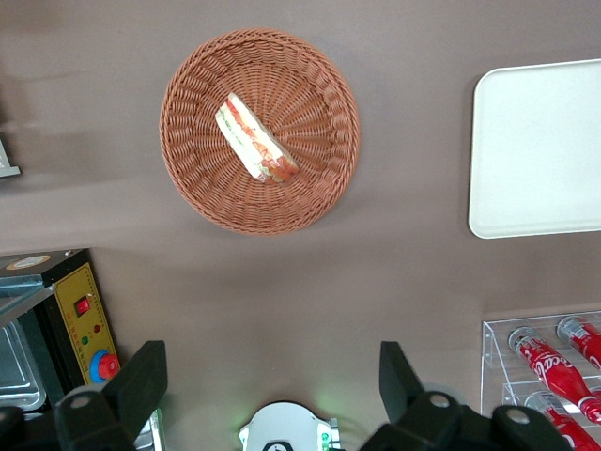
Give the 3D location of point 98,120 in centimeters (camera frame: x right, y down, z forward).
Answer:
(-32.9, -17.6, 58.1)

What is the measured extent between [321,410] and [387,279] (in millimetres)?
310

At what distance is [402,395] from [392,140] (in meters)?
0.514

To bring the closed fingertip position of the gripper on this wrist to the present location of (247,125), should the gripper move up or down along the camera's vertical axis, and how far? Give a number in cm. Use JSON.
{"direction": "up", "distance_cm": 19.6}

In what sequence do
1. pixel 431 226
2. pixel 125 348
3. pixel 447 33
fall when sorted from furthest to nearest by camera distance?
pixel 125 348 → pixel 431 226 → pixel 447 33

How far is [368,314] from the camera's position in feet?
2.189

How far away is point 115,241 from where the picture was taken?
2.097 ft

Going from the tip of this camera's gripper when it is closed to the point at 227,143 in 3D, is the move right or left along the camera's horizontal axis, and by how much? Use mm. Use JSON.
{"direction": "left", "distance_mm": 105}

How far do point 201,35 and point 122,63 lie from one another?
13.1cm

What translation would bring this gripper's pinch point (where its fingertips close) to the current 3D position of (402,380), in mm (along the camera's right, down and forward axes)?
(44, -5, -47)

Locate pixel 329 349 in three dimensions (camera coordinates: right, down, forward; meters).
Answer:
(0.050, 0.227, 0.692)

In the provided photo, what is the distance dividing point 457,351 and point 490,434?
2.164 ft

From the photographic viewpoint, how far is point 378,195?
0.603m

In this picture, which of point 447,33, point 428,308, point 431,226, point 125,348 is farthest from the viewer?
point 125,348

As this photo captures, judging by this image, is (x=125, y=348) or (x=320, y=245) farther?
(x=125, y=348)

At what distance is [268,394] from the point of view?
0.726 metres

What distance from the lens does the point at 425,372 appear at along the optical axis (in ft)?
2.297

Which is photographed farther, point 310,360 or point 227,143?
point 310,360

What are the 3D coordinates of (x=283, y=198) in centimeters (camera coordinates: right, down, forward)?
(-3.3, -5.2, 59.7)

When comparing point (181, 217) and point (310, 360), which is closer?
point (181, 217)

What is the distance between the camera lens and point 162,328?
0.688 m

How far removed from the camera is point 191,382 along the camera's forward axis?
72.2cm

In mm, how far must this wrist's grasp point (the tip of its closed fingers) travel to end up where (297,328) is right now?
533

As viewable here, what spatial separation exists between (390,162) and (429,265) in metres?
0.196

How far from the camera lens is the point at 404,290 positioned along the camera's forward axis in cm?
65.1

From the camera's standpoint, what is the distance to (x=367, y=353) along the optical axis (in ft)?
2.268

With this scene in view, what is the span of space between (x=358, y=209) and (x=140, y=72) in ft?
1.331
